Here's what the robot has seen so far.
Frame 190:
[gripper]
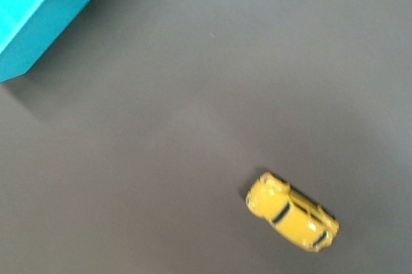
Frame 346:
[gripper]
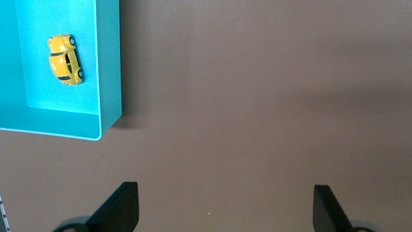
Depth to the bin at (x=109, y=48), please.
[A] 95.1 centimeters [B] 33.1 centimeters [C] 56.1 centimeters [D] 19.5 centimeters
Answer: C
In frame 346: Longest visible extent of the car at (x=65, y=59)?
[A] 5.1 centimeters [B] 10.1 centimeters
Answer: B
